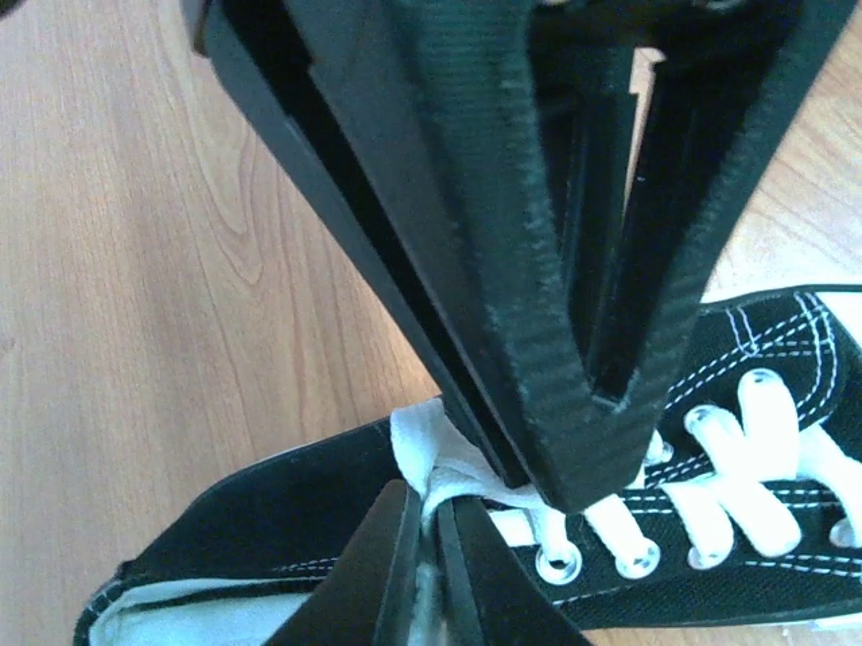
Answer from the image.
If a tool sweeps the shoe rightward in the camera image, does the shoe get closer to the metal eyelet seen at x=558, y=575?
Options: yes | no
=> no
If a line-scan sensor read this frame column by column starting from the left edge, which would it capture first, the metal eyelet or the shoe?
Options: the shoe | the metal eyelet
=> the metal eyelet
